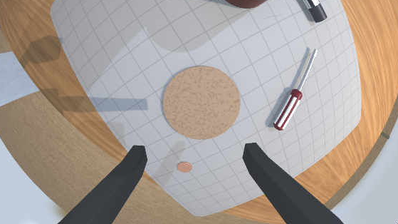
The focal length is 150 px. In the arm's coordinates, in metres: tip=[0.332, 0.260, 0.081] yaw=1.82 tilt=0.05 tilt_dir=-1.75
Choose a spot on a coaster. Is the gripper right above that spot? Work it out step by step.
Coaster: at (201, 102)
Where the gripper would land: (196, 106)
Error right in the image ≈ 0.007 m
Error up in the image ≈ 0.004 m
Image right, in the arm's axes = (cos(yaw), sin(yaw)) = (cos(1.82), sin(1.82)) = (-0.247, 0.969)
Image up, in the arm's axes = (-sin(yaw), cos(yaw)) = (-0.969, -0.247)
Move = error right × image right + error up × image up = 0.007 × (-0.247, 0.969) + 0.004 × (-0.969, -0.247) = (-0.006, 0.006) m
Target = tip + move = (0.332, 0.260) + (-0.006, 0.006) = (0.326, 0.266) m
Length of the move = √((-0.006)² + 0.006²) = 0.008 m
Lined up (within 0.02 m)? 0.008 < 0.02, so yes
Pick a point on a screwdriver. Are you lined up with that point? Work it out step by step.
Screwdriver: at (292, 100)
Where the gripper would land: (196, 106)
Error right in the image ≈ 0.121 m
Error up in the image ≈ 0.010 m
Image right, in the arm's axes = (cos(yaw), sin(yaw)) = (cos(1.82), sin(1.82)) = (-0.247, 0.969)
Image up, in the arm's axes = (-sin(yaw), cos(yaw)) = (-0.969, -0.247)
Move = error right × image right + error up × image up = 0.121 × (-0.247, 0.969) + 0.010 × (-0.969, -0.247) = (-0.040, 0.115) m
Target = tip + move = (0.332, 0.260) + (-0.040, 0.115) = (0.292, 0.375) m
Length of the move = √((-0.040)² + 0.115²) = 0.122 m
Lined up (within 0.02 m)? 0.122 ≥ 0.02, so no
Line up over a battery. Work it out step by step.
Battery: at (309, 0)
Where the gripper would land: (196, 106)
Error right in the image ≈ 0.144 m
Error up in the image ≈ 0.139 m
Image right, in the arm's axes = (cos(yaw), sin(yaw)) = (cos(1.82), sin(1.82)) = (-0.247, 0.969)
Image up, in the arm's axes = (-sin(yaw), cos(yaw)) = (-0.969, -0.247)
Move = error right × image right + error up × image up = 0.144 × (-0.247, 0.969) + 0.139 × (-0.969, -0.247) = (-0.170, 0.105) m
Target = tip + move = (0.332, 0.260) + (-0.170, 0.105) = (0.162, 0.365) m
Length of the move = √((-0.170)² + 0.105²) = 0.200 m
Lined up to begin with (within 0.02 m)? 0.200 ≥ 0.02, so no
